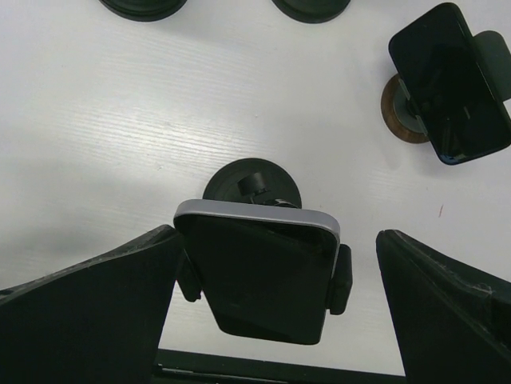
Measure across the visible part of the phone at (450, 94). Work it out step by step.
Physical span ≈ 15.0 cm
Opposite edges: (416, 20), (479, 157)
Apparent span = √((479 − 416)² + (157 − 20)²) = 151 px
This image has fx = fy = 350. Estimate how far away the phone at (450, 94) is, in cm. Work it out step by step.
Distance = focal length × physical span ÷ apparent span = 350 × 15.0 ÷ 151 = 34.8 cm
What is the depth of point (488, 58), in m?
0.32
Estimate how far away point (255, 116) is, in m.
0.40
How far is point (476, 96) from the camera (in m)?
0.33
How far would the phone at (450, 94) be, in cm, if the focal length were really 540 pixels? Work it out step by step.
Distance = focal length × physical span ÷ apparent span = 540 × 15.0 ÷ 151 = 53.6 cm
